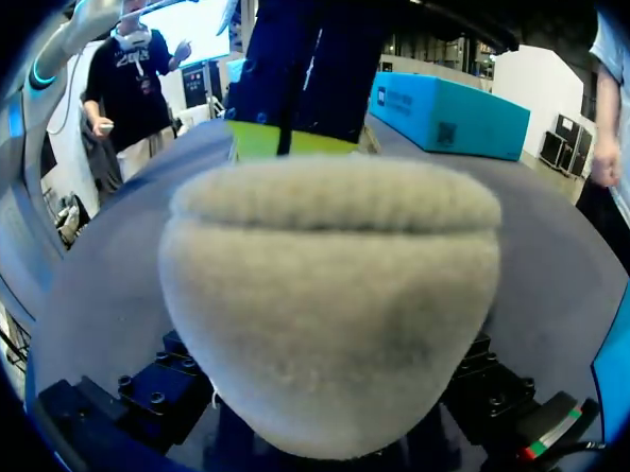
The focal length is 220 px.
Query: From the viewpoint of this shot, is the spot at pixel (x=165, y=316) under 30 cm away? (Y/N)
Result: Y
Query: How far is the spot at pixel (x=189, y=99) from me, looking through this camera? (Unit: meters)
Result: 3.605 m
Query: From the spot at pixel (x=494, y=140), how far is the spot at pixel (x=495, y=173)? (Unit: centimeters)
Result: 10.5 cm
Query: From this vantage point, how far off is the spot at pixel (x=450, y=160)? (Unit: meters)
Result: 0.323 m
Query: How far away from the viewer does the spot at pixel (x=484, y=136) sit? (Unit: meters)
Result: 0.319 m
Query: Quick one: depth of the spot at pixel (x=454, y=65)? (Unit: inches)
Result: 159.1 in
